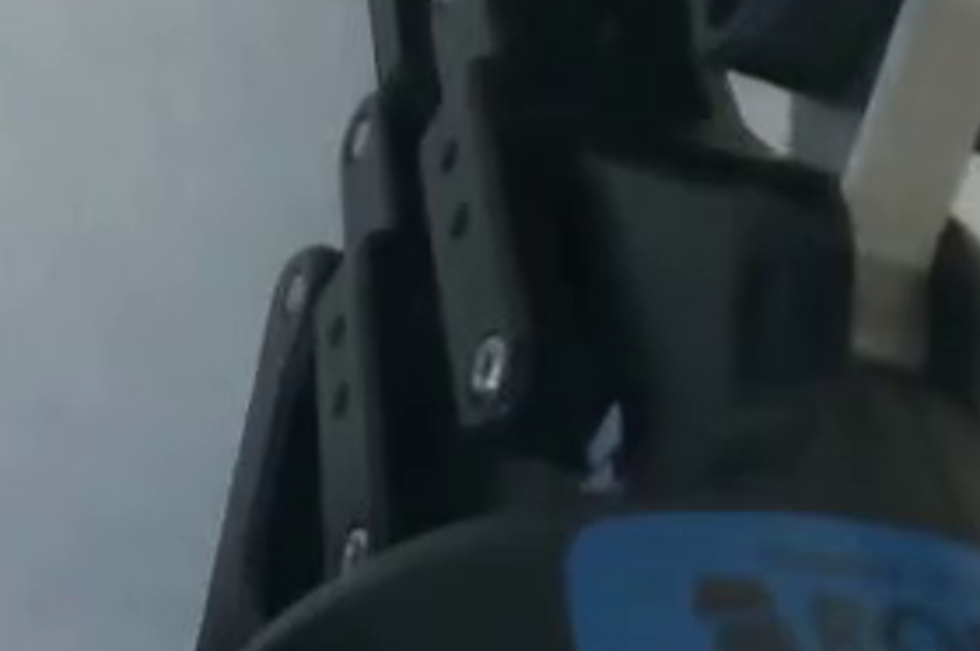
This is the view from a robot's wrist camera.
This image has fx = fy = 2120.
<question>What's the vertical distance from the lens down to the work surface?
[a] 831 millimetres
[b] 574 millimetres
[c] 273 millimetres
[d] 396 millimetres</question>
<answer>c</answer>
